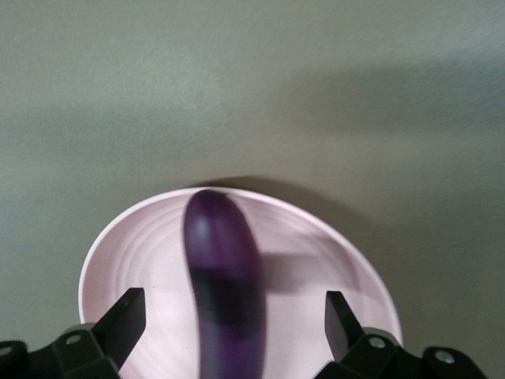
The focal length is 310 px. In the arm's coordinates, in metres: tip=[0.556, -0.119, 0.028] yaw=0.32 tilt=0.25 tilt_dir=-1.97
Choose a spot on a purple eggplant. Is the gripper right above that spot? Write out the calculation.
Purple eggplant: at (221, 284)
Where the gripper would land: (235, 308)
Error right in the picture ≈ 0.000 m
Error up in the picture ≈ 0.028 m
Picture right, in the arm's axes = (cos(yaw), sin(yaw)) = (cos(0.32), sin(0.32)) = (0.949, 0.315)
Picture up, in the arm's axes = (-sin(yaw), cos(yaw)) = (-0.315, 0.949)
Move = error right · picture right + error up · picture up = 0.000 · (0.949, 0.315) + 0.028 · (-0.315, 0.949) = (-0.009, 0.027) m
Goal = tip + move = (0.556, -0.119) + (-0.009, 0.027) = (0.547, -0.092) m
Length of the move = √((-0.009)² + 0.027²) = 0.028 m
Lined up (within 0.02 m)? 0.028 ≥ 0.02, so no
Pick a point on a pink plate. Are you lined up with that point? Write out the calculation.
Pink plate: at (316, 253)
Where the gripper would land: (235, 308)
Error right in the picture ≈ 0.041 m
Error up in the picture ≈ 0.026 m
Picture right, in the arm's axes = (cos(yaw), sin(yaw)) = (cos(0.32), sin(0.32)) = (0.949, 0.315)
Picture up, in the arm's axes = (-sin(yaw), cos(yaw)) = (-0.315, 0.949)
Move = error right · picture right + error up · picture up = 0.041 · (0.949, 0.315) + 0.026 · (-0.315, 0.949) = (0.031, 0.038) m
Goal = tip + move = (0.556, -0.119) + (0.031, 0.038) = (0.587, -0.081) m
Length of the move = √(0.031² + 0.038²) = 0.049 m
Lined up (within 0.02 m)? 0.049 ≥ 0.02, so no
